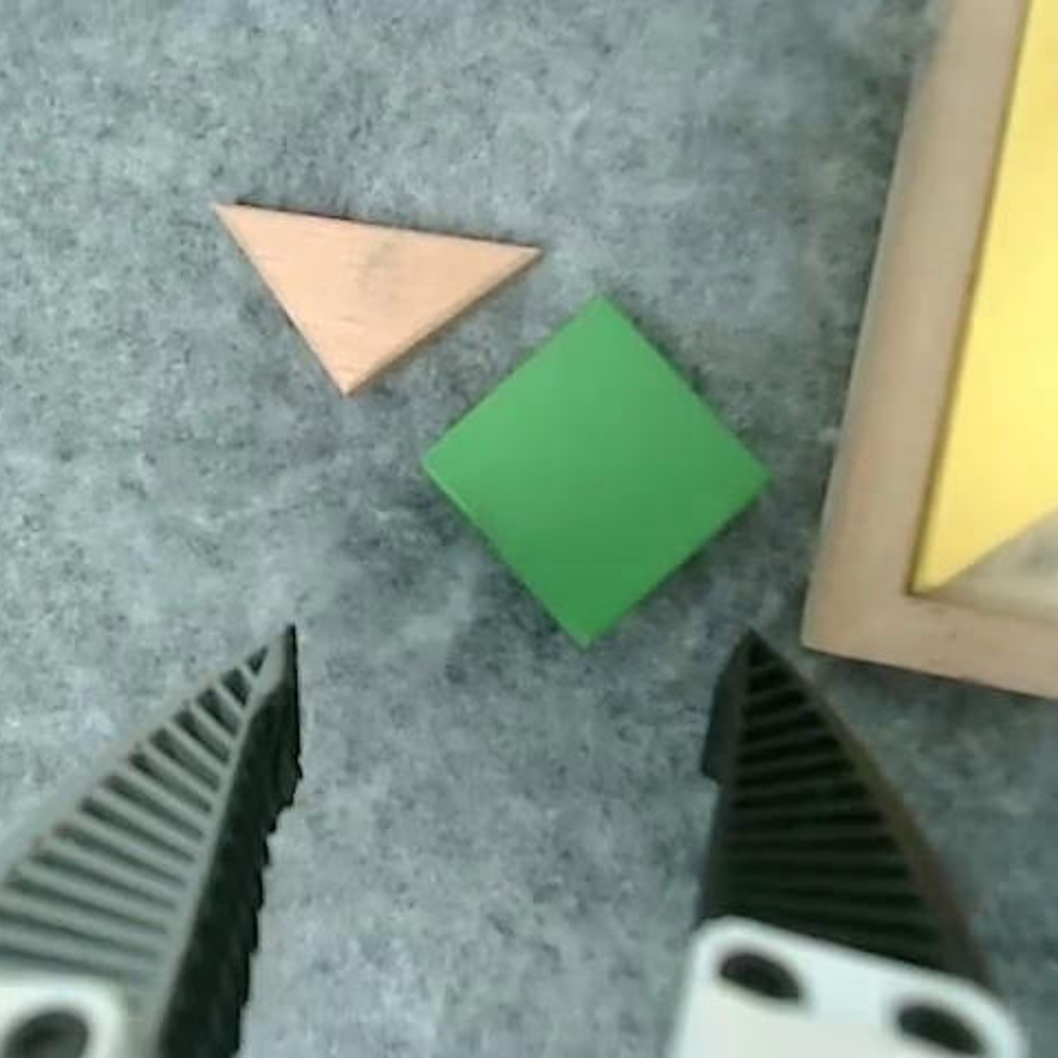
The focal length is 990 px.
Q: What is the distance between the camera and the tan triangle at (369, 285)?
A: Approximately 14.8 cm.
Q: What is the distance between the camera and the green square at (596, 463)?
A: Approximately 14.1 cm.
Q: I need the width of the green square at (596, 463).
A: Approximately 3.5 cm.
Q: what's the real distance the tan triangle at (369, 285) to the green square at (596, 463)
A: Approximately 4.3 cm.
